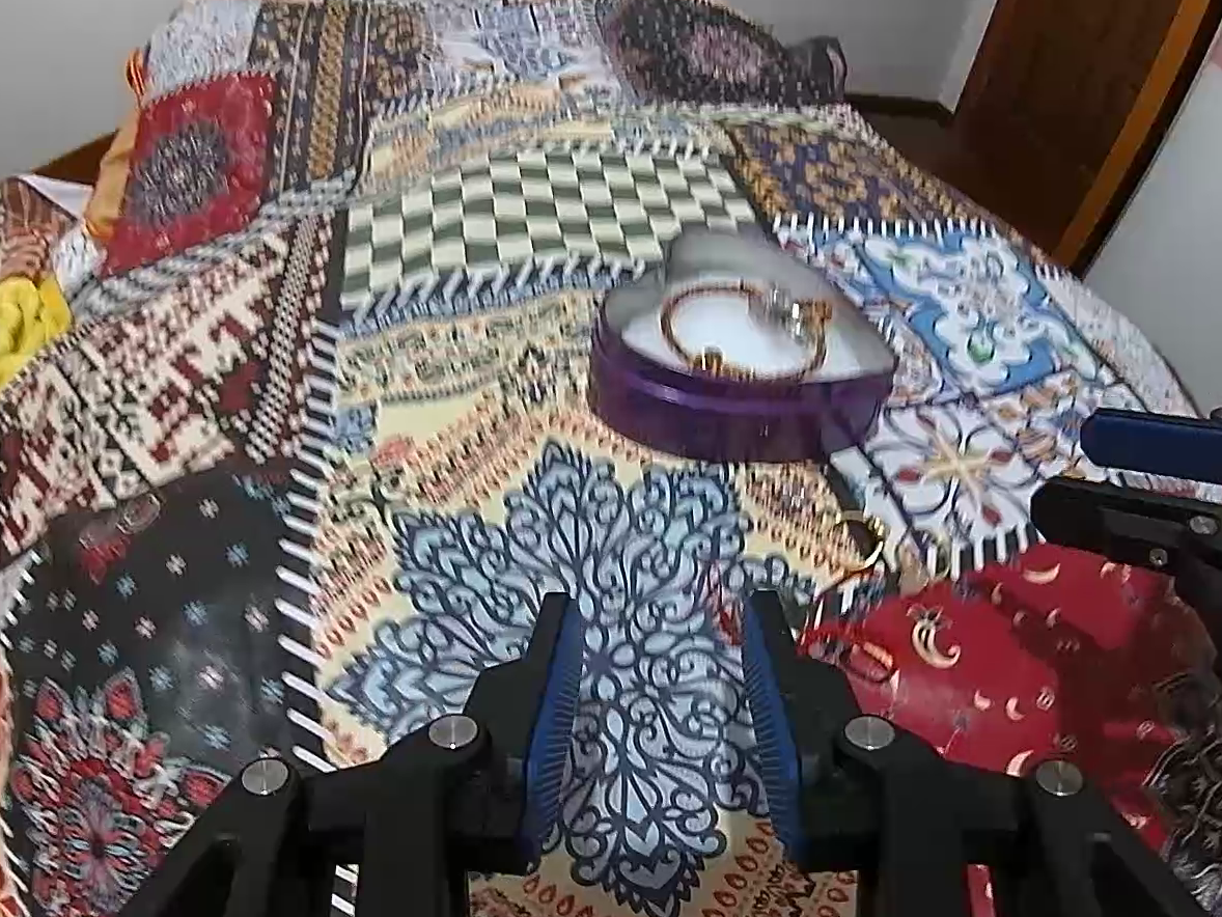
Question: Do you see a patchwork bedspread anywhere? Answer in JSON.
Answer: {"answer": true}

